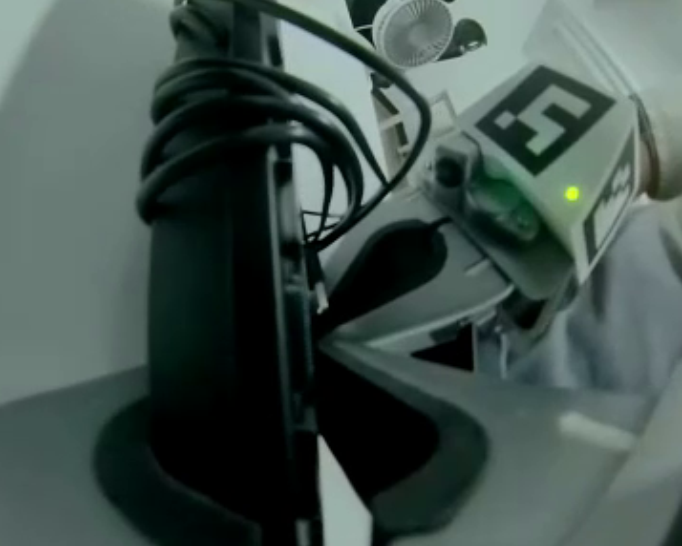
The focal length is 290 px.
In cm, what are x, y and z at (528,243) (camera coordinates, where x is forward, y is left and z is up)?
(12.7, -8.6, 1.0)

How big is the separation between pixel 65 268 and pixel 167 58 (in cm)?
12.6

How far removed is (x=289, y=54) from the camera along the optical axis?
0.213m

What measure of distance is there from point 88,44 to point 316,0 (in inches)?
14.73

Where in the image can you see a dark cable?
[203,142]

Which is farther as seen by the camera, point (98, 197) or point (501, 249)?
point (501, 249)

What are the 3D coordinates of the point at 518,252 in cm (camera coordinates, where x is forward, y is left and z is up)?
(13.0, -8.3, 0.6)

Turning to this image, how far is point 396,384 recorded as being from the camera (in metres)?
0.078

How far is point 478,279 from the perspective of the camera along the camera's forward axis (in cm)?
13.2

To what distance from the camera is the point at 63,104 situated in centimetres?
6.9

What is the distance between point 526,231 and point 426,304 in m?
0.055

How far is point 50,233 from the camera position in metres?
0.071

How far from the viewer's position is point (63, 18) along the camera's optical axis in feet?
0.193

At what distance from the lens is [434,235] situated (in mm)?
151

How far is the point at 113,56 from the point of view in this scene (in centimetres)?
8.4

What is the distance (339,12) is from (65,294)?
544 millimetres

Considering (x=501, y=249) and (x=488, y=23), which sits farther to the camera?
(x=488, y=23)

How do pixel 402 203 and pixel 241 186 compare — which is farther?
pixel 402 203

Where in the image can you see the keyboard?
(218, 325)
